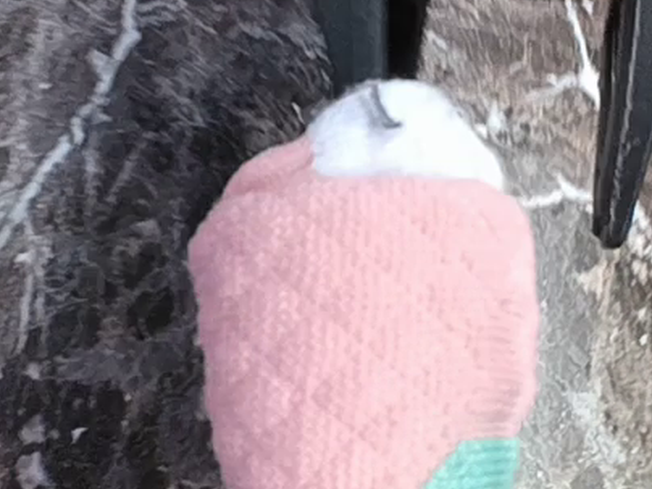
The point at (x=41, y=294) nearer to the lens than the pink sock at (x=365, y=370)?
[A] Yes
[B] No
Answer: B
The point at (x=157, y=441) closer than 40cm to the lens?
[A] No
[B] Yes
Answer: B
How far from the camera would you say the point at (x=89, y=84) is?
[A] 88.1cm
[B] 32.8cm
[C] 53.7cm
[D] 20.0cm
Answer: D
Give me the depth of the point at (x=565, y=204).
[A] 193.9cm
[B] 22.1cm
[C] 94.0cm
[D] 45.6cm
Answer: B
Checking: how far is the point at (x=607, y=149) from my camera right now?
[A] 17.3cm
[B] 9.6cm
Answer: B
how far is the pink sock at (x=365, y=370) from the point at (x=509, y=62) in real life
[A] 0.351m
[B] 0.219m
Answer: B
